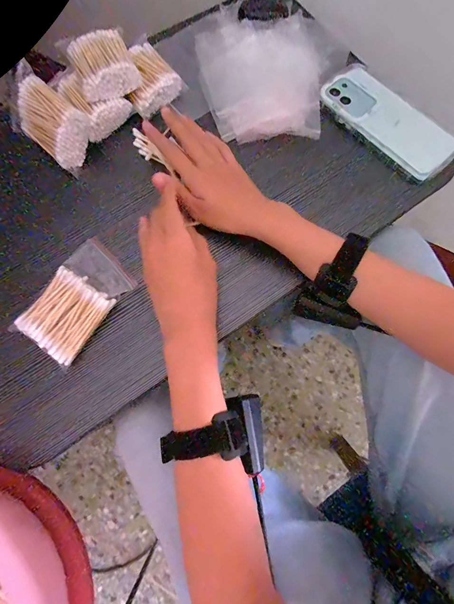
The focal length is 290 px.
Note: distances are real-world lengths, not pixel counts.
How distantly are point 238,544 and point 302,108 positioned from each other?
0.450 m

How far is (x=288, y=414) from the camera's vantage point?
73.4cm

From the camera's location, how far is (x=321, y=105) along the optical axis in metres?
0.341

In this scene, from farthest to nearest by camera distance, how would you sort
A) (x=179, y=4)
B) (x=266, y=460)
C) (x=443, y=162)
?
(x=266, y=460)
(x=179, y=4)
(x=443, y=162)

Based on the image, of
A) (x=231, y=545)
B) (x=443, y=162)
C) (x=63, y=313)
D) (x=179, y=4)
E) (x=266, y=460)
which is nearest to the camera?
(x=231, y=545)

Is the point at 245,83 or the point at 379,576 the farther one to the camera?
the point at 245,83

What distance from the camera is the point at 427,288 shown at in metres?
0.270

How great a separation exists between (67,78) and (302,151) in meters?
0.280

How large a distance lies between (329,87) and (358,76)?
0.041 meters

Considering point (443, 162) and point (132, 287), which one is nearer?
point (132, 287)

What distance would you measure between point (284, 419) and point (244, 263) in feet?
1.841

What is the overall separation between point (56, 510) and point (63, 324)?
0.211 meters

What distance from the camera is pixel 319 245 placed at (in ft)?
0.888

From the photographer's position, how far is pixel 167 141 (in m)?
0.302

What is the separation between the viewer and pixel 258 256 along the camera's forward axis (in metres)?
0.304

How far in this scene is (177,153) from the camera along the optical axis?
0.303 m

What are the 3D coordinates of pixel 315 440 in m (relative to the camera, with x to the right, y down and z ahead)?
(0.218, 0.345, 0.716)

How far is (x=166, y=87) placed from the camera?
330mm

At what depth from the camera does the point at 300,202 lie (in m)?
0.335

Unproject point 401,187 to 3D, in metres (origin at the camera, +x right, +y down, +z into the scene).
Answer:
(0.197, -0.129, 0.325)

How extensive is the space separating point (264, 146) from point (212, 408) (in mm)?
291

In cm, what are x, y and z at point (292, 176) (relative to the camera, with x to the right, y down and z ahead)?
(7.6, -14.6, 33.5)
